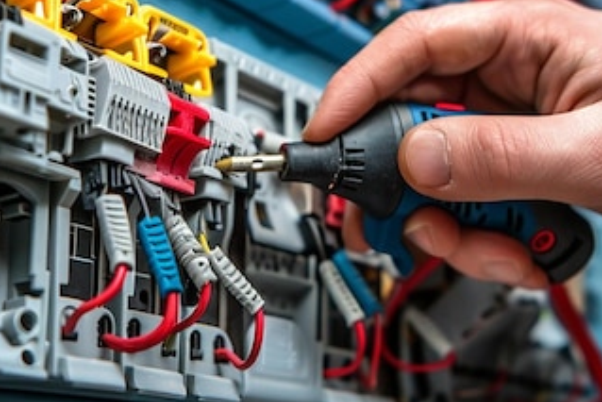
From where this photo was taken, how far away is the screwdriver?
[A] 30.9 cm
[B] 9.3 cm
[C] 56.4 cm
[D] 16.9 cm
C
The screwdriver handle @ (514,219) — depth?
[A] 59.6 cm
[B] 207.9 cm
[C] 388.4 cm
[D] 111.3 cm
A
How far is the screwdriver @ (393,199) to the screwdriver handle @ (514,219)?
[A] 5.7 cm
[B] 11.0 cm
A
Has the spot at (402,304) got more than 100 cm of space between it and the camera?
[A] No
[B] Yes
A
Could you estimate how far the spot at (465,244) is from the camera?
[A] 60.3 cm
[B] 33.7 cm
A
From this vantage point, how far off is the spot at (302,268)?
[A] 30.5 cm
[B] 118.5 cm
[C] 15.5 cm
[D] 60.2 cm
D
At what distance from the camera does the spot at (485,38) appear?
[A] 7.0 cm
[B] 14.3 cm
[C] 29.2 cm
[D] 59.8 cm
D
